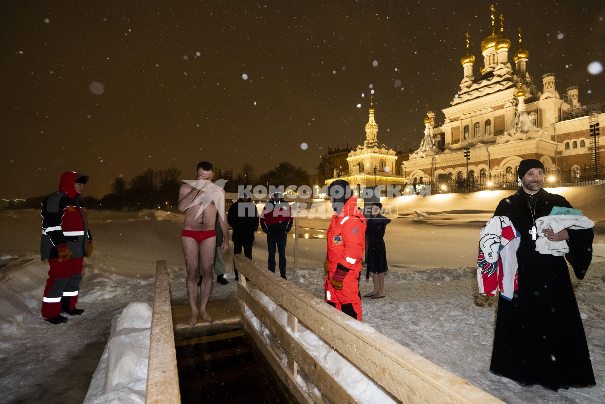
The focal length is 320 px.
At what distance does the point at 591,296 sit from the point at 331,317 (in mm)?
6619

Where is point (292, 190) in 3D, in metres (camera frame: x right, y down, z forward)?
(-1.81, -2.19, 62.12)

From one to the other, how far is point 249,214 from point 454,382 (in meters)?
6.45

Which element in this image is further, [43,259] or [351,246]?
[43,259]

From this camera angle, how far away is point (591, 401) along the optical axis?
292 cm

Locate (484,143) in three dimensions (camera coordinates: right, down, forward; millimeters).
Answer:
(24519, -7920, 43136)

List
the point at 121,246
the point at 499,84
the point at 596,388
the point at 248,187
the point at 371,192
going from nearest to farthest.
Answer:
1. the point at 596,388
2. the point at 371,192
3. the point at 248,187
4. the point at 121,246
5. the point at 499,84

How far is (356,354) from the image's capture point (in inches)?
80.6

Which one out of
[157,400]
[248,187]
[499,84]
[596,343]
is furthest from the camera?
[499,84]

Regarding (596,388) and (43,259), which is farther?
(43,259)

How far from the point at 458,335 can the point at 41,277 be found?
7744 mm

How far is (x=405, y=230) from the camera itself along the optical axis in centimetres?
1792

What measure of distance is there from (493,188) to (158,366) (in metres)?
38.3

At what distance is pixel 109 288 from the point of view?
21.7 feet

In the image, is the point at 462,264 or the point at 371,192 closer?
the point at 371,192

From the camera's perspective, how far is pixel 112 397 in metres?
2.43

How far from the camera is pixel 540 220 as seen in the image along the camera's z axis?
2926mm

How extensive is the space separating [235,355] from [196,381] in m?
0.63

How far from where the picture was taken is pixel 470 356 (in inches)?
152

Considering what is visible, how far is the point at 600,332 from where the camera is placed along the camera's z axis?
4.49m

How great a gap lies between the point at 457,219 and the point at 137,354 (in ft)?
70.4

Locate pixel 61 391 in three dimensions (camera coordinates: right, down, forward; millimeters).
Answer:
(-2320, 1824, 3132)

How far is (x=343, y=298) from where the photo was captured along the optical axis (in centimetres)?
360
